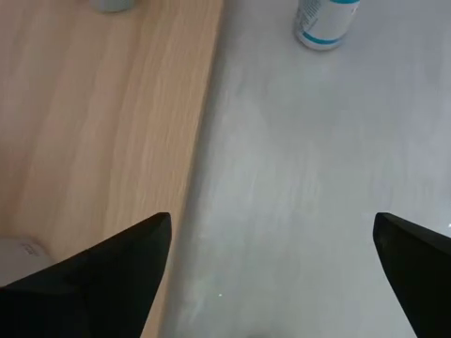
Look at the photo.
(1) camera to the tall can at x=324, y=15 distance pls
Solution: About 254 mm.
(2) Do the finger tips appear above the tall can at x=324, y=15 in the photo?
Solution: No.
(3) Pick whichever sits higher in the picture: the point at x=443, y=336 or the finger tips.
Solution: The finger tips are higher in the picture.
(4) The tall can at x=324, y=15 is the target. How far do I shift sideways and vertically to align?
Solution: 58 mm to the right and 93 mm up, then it's aligned.
